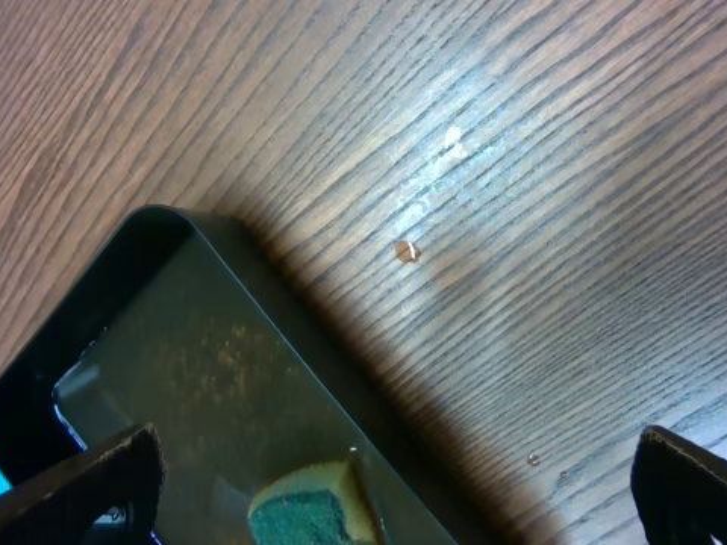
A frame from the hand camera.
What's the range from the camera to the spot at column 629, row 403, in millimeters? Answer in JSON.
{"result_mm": 194}
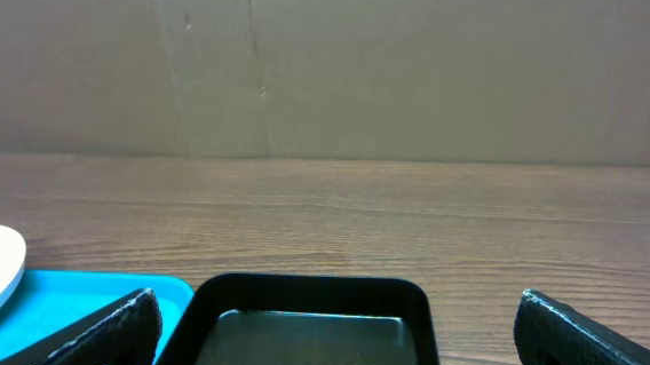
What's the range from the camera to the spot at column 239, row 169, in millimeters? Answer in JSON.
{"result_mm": 613}
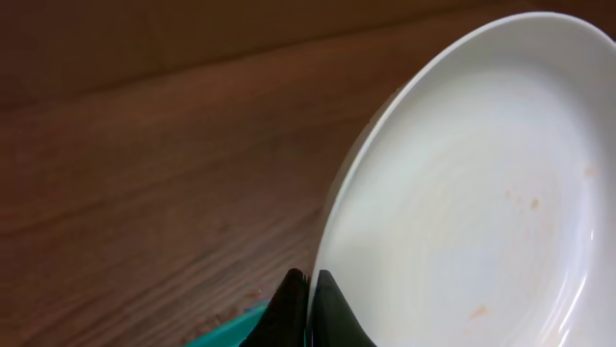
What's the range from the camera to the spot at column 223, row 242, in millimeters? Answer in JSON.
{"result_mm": 303}
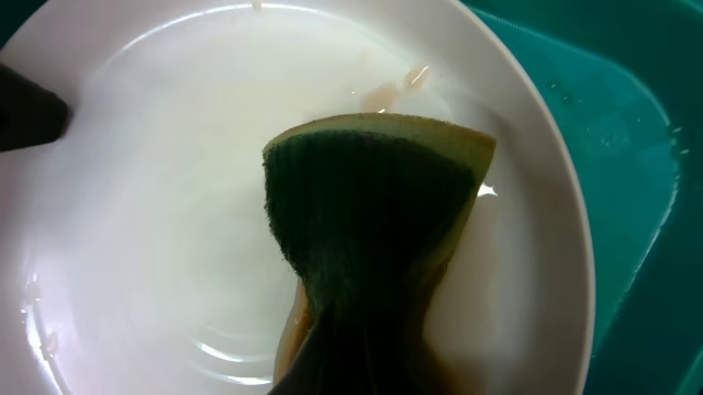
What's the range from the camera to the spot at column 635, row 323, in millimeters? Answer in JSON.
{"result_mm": 99}
